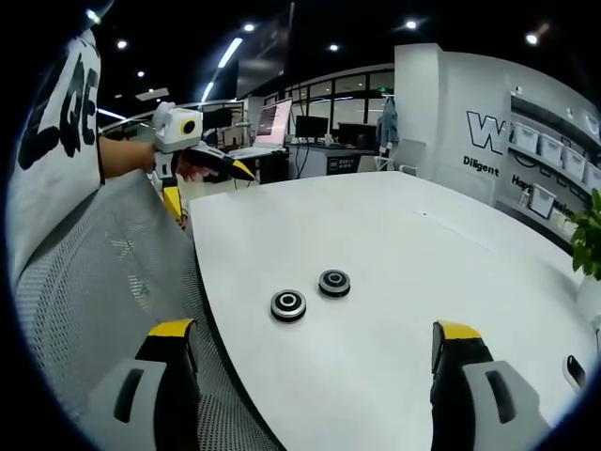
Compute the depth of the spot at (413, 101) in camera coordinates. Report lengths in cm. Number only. 191.3
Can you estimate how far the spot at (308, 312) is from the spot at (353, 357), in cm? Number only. 8.2
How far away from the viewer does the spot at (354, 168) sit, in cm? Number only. 207.6
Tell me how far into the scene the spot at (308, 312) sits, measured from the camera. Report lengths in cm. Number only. 23.9
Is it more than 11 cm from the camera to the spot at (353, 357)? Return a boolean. True
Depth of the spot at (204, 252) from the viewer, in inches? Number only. 13.4
